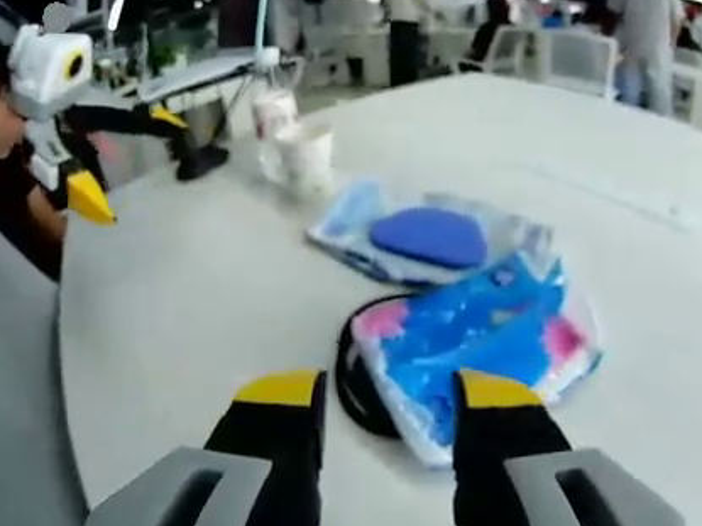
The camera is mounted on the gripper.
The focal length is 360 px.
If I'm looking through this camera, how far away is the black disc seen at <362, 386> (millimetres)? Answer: About 213 millimetres from the camera.
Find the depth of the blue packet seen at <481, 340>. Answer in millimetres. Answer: 188 millimetres or so.
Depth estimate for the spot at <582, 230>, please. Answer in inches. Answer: It's about 12.1 inches away.
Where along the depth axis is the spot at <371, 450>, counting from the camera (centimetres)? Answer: It's 18.5 centimetres away.
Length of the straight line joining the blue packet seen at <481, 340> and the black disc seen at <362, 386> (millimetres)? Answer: I'd say 77 millimetres.
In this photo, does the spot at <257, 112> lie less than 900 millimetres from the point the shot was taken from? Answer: yes
